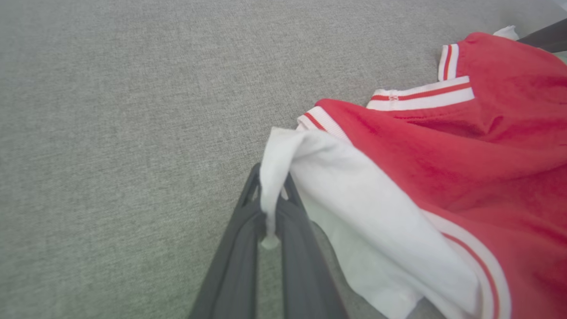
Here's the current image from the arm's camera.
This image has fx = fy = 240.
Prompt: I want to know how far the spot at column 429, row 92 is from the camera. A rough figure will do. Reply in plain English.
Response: Roughly 166 mm.

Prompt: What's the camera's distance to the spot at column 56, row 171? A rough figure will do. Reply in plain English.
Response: 124 mm from the camera.

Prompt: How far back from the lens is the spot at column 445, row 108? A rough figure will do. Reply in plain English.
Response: The depth is 159 mm.

